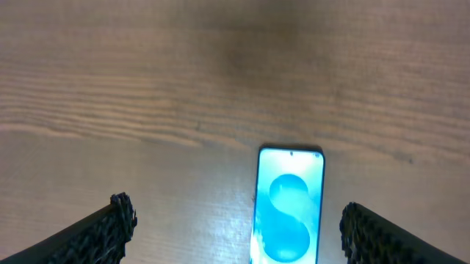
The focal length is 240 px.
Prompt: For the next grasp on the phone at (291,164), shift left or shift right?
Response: Right for the phone.

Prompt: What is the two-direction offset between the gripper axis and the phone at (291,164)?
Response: Move the gripper 6.3 centimetres to the right and 8.2 centimetres down.

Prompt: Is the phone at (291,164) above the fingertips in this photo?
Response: Yes.

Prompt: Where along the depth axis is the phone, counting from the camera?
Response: It's roughly 27.4 centimetres from the lens.

